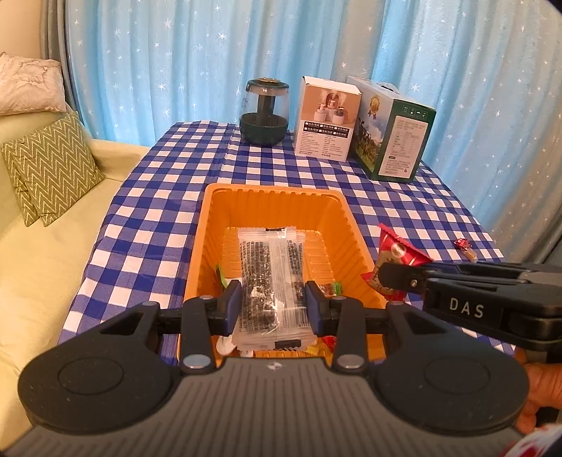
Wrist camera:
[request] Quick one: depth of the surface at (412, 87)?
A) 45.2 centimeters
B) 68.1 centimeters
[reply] B
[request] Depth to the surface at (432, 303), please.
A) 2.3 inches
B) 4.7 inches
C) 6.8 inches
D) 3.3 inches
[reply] B
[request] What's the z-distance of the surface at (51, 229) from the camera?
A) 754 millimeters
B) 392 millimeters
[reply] A
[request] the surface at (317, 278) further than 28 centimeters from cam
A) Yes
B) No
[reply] A
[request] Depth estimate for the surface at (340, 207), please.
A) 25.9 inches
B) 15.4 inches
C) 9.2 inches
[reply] B
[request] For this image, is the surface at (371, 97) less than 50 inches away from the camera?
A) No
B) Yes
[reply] B
